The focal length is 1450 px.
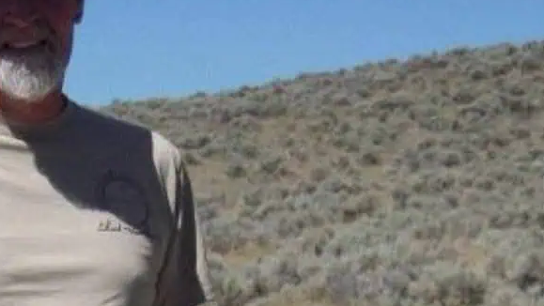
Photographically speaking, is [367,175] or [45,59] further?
[367,175]

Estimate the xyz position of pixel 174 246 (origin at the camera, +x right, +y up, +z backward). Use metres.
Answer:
(-0.19, -0.19, -2.89)

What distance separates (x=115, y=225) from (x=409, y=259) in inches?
795

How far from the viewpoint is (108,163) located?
274cm

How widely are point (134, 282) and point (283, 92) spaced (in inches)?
1998

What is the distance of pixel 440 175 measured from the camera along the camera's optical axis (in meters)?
36.0

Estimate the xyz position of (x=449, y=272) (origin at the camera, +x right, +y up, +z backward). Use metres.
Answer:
(2.45, -1.66, -20.39)

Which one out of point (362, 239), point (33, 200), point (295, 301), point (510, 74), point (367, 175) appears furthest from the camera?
point (510, 74)

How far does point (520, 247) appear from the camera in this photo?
23.4 m

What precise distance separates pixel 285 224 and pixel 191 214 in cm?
2612

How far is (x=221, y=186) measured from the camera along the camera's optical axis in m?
37.4

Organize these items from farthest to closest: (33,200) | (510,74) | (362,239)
(510,74) → (362,239) → (33,200)

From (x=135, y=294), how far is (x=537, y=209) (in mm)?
26319

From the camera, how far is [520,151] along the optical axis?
131 ft

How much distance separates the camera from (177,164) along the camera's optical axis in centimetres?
293

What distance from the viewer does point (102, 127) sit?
9.24ft

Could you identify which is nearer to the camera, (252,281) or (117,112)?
(252,281)

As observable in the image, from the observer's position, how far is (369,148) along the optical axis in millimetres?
41630

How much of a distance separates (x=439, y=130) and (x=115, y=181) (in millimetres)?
41771

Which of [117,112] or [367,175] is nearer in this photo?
[367,175]

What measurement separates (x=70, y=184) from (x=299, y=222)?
27.0 meters

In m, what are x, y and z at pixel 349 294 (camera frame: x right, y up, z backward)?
(1.03, -1.90, -19.64)

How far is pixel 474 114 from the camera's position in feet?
149
